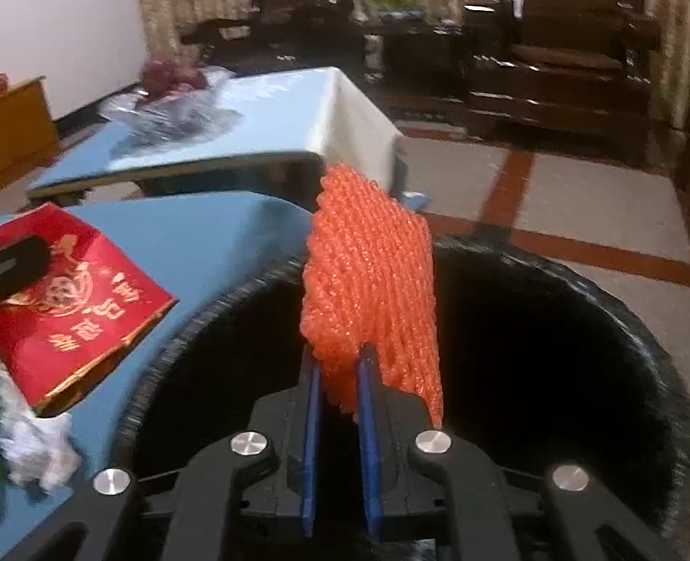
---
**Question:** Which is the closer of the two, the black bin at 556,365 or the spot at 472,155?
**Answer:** the black bin at 556,365

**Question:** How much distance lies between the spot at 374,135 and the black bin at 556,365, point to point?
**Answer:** 0.86m

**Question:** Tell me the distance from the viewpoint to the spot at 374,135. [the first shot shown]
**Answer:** 1.05m

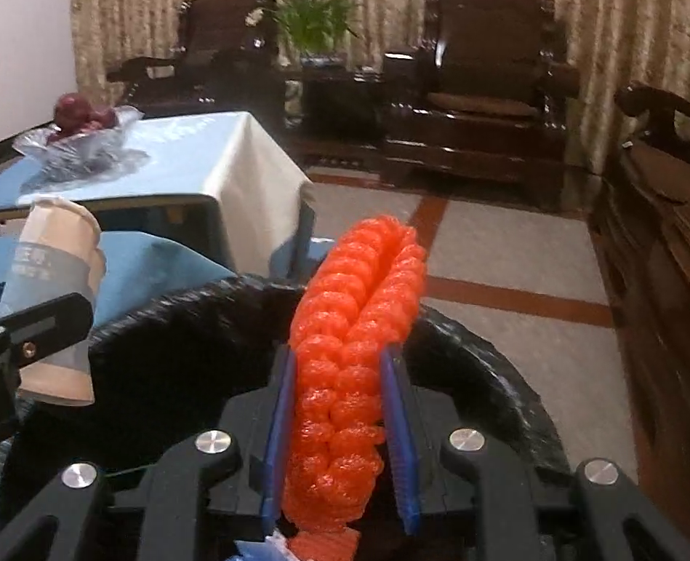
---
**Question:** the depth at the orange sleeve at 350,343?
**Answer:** 0.13m

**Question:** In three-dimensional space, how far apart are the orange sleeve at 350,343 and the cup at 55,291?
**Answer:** 0.11m

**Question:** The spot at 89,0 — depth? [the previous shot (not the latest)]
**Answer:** 2.75m

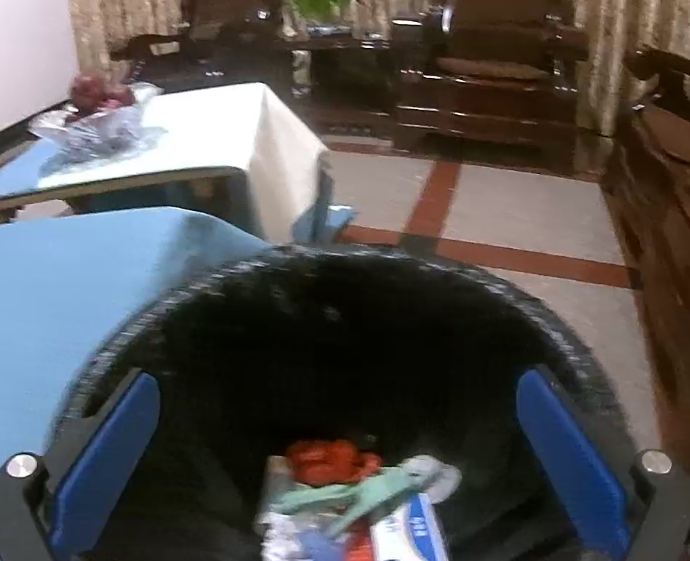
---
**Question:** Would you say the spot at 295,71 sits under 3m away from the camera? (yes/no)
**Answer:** yes

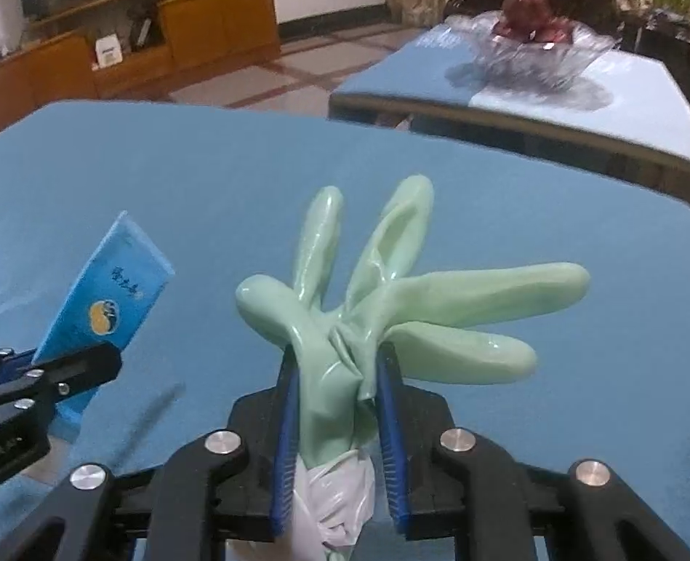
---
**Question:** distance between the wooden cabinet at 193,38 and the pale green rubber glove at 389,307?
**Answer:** 2.89m

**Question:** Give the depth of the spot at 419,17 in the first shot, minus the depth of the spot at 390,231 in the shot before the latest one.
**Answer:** 0.48m

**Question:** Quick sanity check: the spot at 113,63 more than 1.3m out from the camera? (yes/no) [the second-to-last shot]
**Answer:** yes

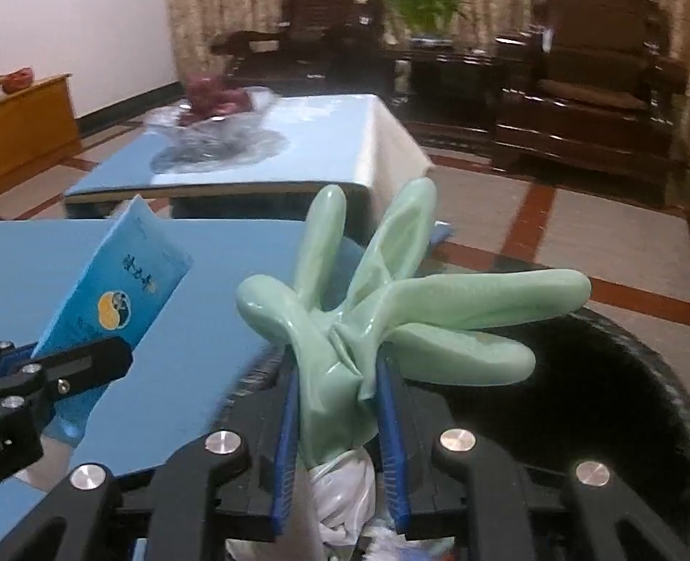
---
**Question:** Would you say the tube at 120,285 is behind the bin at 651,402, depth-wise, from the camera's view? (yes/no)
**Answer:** no

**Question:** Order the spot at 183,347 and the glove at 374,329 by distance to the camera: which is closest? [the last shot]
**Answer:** the glove at 374,329

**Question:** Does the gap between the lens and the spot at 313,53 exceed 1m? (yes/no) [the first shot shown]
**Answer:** yes

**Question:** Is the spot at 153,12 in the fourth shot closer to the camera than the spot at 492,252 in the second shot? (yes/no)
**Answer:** no

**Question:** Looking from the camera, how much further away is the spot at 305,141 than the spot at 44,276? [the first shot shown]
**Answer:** 0.49m

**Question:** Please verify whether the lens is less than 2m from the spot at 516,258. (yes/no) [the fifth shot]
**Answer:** yes

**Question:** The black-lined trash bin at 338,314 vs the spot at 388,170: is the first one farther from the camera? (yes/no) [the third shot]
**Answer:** no

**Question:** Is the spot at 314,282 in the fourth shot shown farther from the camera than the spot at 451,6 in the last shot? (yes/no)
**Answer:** no

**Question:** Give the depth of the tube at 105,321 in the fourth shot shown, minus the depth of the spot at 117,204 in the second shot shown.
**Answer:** -0.43m

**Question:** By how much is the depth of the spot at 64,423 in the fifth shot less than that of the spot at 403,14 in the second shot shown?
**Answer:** 2.08m

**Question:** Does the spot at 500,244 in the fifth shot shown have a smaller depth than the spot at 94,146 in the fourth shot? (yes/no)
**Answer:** no

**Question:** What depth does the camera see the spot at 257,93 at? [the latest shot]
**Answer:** 0.82m

